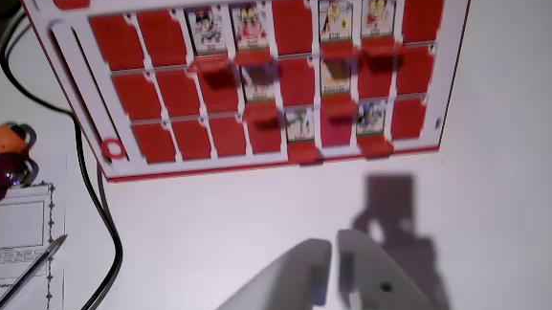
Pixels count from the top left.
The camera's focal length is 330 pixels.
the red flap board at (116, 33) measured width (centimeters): 2.8
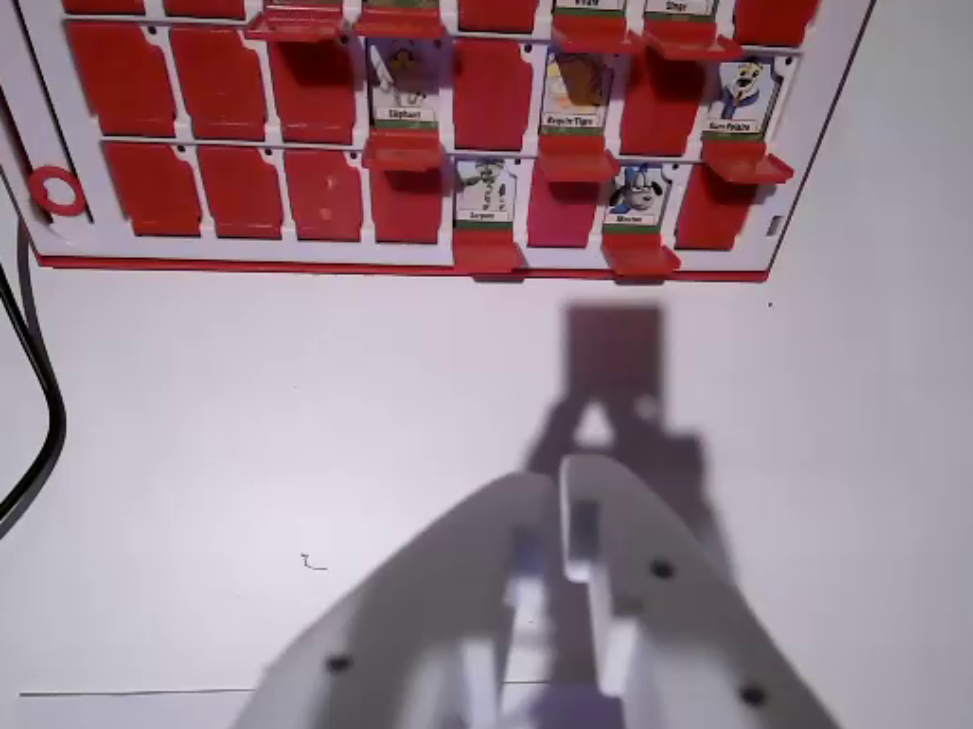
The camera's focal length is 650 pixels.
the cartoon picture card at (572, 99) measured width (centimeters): 2.3
